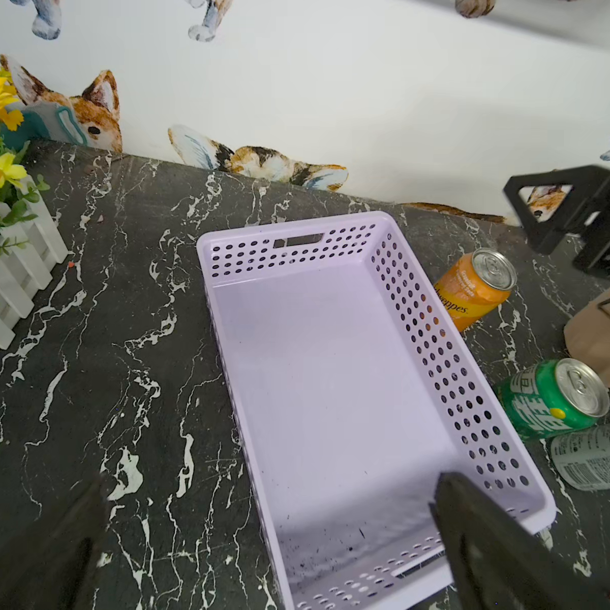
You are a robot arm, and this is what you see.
How far to the side of the end effector does the green can at x=553, y=399 lie?
A: 26.7 centimetres left B: 26.7 centimetres right
Answer:
B
Looking at the image, is the orange can at x=475, y=286 situated on the gripper's left or right?
A: left B: right
Answer:
B
Determine if the end effector, advanced 60 centimetres along its pointing direction, would still be short of the orange can at x=475, y=286.
A: Yes B: No
Answer:
B
fingertips to the green can at x=553, y=399, forward component along the approach axis only?
A: 76.1 centimetres B: 38.0 centimetres C: 152.7 centimetres D: 18.9 centimetres
Answer:
D
